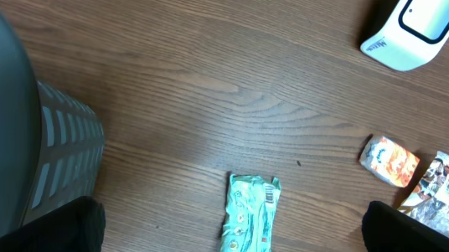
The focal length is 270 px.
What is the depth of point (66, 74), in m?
0.361
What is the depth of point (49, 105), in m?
0.160
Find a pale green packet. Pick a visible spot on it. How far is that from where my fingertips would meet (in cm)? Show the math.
Where the fingertips would meet: at (228, 213), depth ≈ 9.5 cm
Pale green packet: at (252, 192), depth ≈ 36.9 cm
Ahead = object depth − fingertip depth = 36.9 − 9.5 = 27.4 cm
Right of the fingertips ≈ 3.0 cm
Down from the fingertips ≈ 6.9 cm
Total distance = √(ahead² + right² + down²) = √(27.4² + 3.0² + 6.9²) = 28.4 cm
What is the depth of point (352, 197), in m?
0.418
